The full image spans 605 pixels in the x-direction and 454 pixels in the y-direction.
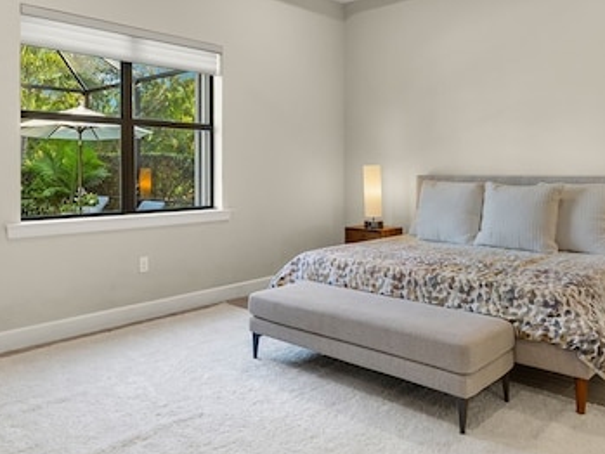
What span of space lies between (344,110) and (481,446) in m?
4.09

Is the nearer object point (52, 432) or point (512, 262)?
point (52, 432)

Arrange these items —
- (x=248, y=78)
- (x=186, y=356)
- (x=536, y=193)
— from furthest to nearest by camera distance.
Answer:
(x=248, y=78)
(x=536, y=193)
(x=186, y=356)

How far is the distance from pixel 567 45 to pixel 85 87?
12.5 ft

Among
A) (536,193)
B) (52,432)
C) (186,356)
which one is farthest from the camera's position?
(536,193)

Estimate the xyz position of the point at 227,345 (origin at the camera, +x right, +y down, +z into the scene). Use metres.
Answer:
(-0.49, 0.76, 3.61)

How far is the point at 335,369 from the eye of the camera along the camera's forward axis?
3.25 metres

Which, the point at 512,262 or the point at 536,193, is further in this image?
the point at 536,193

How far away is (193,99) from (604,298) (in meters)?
3.33

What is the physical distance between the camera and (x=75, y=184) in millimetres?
3928

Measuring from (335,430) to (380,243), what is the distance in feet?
6.40

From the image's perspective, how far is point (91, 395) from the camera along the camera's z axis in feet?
9.29

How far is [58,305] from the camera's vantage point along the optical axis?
3.68 m

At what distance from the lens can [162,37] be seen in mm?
4088

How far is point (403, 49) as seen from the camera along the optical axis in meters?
5.34

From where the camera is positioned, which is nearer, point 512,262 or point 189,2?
point 512,262

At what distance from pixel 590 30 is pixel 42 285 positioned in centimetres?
449

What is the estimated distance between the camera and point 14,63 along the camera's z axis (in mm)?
3284

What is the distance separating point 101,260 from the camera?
3.89 metres

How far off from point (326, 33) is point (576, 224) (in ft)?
10.1

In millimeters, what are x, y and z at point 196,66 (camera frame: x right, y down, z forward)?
(-890, -1345, 4396)

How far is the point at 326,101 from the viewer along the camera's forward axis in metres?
5.65

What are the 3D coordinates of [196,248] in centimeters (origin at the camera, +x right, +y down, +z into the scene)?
(-89, 17, 453)
